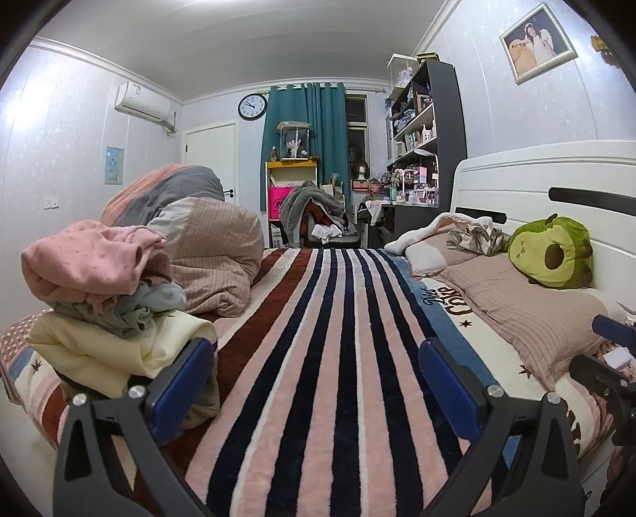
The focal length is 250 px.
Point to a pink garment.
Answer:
(95, 266)

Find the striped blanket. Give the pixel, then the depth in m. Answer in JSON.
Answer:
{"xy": [318, 317], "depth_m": 0.635}

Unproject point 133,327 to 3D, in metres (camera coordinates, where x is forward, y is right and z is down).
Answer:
(0.220, -0.213, 0.070)

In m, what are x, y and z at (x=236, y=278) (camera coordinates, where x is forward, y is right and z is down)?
(0.685, -0.233, 0.030)

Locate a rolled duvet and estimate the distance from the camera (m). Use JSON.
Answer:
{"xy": [206, 247], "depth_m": 0.683}

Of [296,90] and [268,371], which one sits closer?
[268,371]

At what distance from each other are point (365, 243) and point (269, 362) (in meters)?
2.473

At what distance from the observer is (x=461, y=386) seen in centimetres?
7.1

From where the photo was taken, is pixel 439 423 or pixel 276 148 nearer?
pixel 439 423

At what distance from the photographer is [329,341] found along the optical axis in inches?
20.31

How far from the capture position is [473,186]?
118.9 cm

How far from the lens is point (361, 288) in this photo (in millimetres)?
843

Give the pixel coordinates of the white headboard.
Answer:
[557,175]

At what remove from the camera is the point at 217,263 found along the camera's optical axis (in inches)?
27.71

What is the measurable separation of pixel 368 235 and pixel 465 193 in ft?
4.850

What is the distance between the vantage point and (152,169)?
2.423m

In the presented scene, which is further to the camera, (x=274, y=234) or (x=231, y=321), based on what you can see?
(x=274, y=234)

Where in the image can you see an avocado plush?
(553, 254)

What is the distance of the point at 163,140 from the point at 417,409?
3.697 metres

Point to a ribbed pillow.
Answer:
[525,313]

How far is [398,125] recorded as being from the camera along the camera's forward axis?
7.393ft

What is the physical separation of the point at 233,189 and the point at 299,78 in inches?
73.09

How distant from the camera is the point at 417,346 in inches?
18.82
